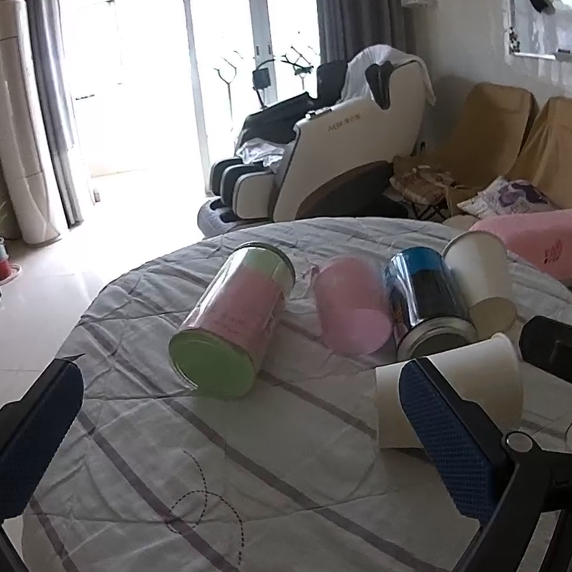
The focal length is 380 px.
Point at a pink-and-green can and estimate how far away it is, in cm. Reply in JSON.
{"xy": [231, 324], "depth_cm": 26.0}
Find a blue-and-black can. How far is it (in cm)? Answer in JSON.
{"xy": [427, 302], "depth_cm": 25.9}
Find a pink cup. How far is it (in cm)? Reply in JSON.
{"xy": [350, 311], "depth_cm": 28.3}
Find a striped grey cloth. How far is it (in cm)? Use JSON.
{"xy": [247, 494], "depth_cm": 19.5}
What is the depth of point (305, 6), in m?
2.434
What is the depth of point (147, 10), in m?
2.528
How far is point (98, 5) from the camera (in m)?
2.483
